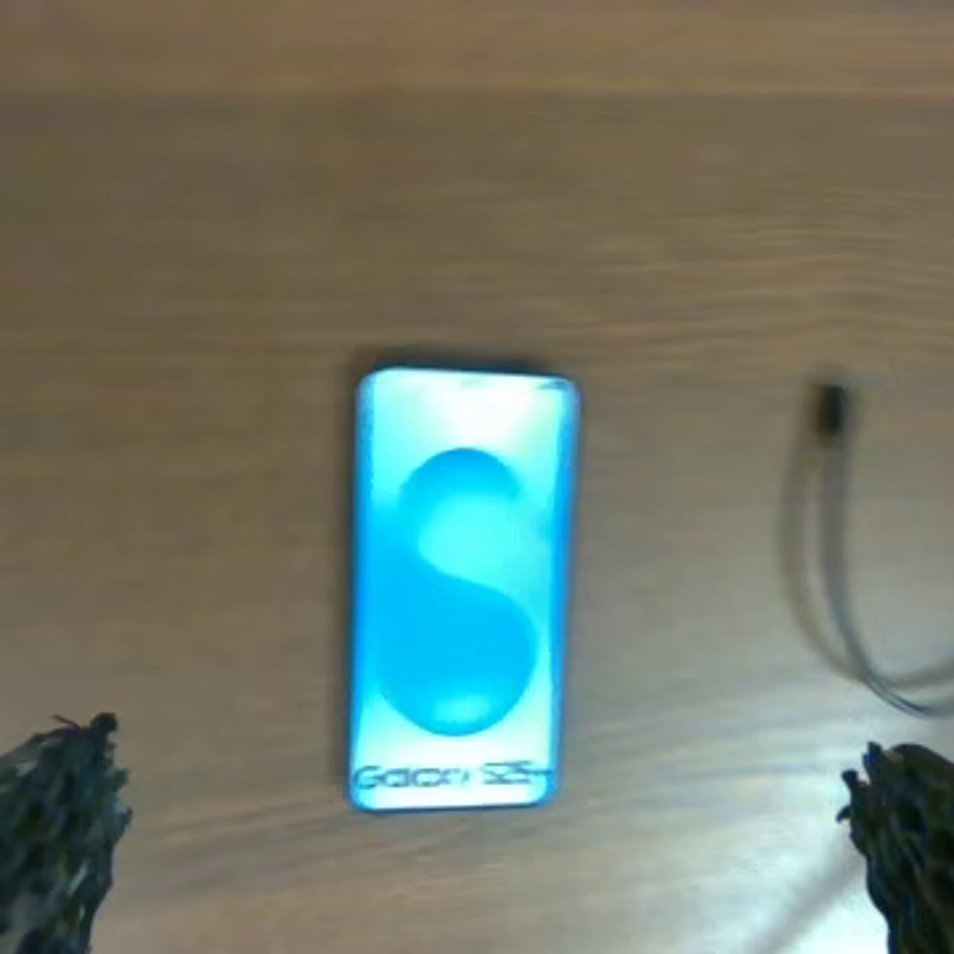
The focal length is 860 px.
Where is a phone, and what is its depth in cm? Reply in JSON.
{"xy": [465, 433], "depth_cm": 30.1}
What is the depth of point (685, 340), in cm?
32.4
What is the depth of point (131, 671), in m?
0.292
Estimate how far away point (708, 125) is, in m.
0.321
